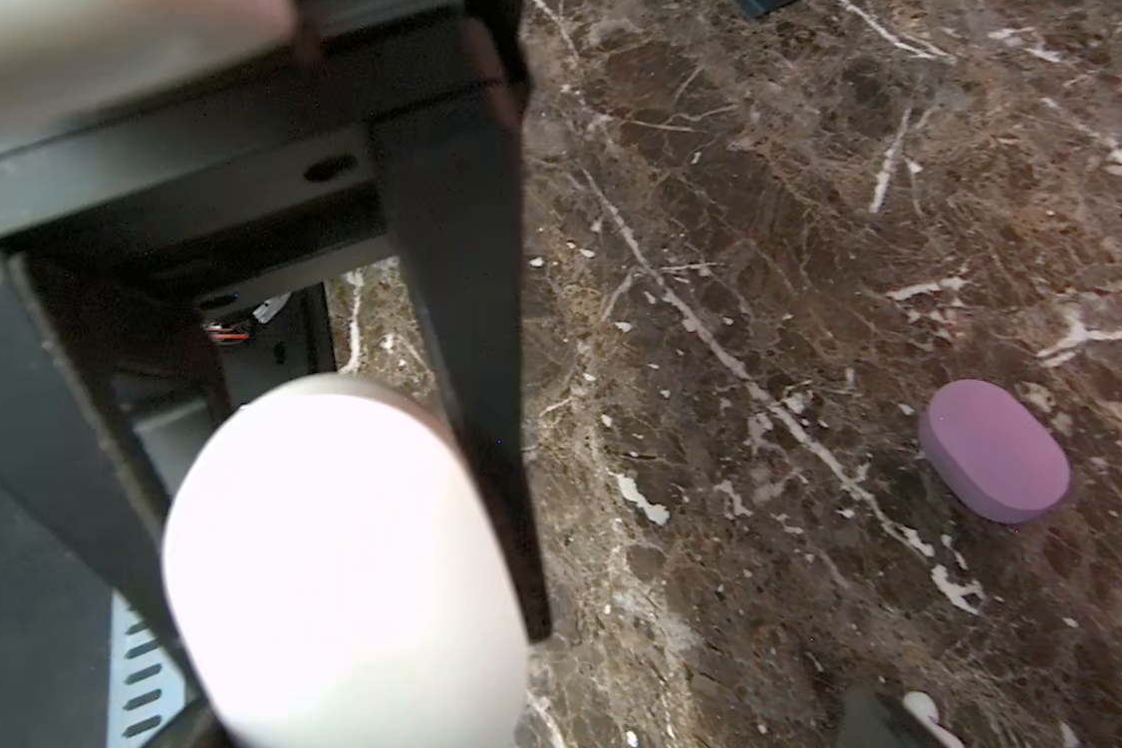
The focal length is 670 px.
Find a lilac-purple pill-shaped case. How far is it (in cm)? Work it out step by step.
Location: (997, 460)
Edge pixels: (952, 489), (1032, 415)
Apparent span = sqrt((1032 - 952)^2 + (489 - 415)^2) = 109 px
Physical span: about 4.6 cm
Distance from the camera = focal length * physical span / apparent span = 670 * 4.6 / 109 = 28.3 cm
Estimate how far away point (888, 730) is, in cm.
8.0
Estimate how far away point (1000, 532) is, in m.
0.294
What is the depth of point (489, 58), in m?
0.090
